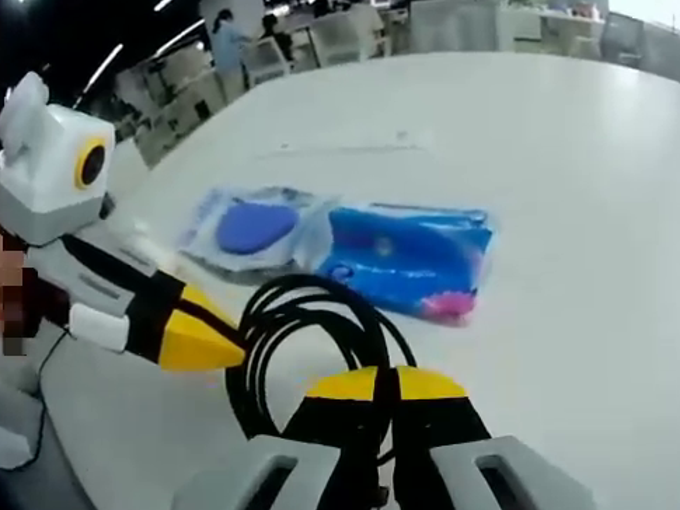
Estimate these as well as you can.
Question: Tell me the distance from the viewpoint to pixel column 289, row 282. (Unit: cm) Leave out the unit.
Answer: 16.5

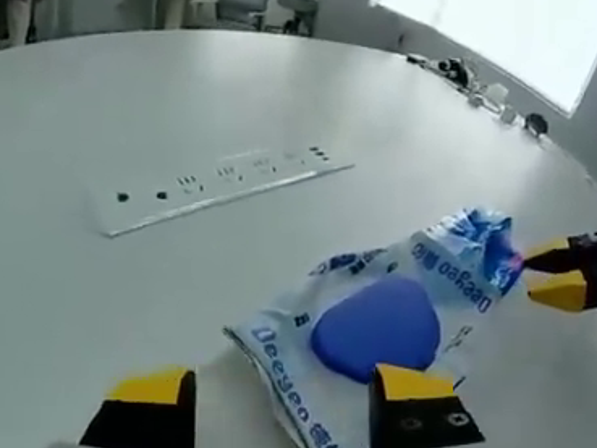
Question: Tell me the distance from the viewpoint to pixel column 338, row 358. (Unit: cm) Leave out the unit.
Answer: 19.4

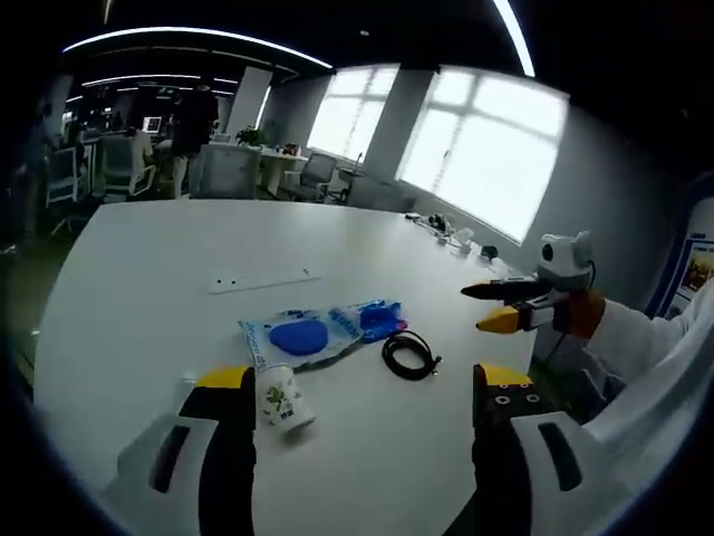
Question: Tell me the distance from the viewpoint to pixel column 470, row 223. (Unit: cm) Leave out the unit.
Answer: 226.7

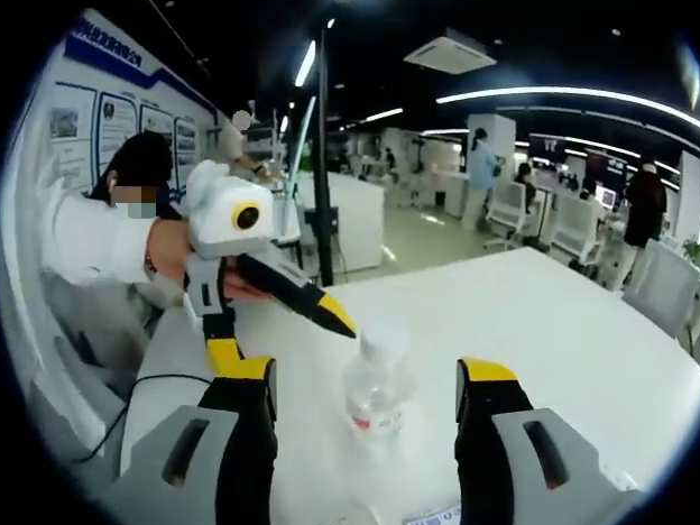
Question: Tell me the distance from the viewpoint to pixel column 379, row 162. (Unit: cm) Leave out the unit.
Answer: 472.8

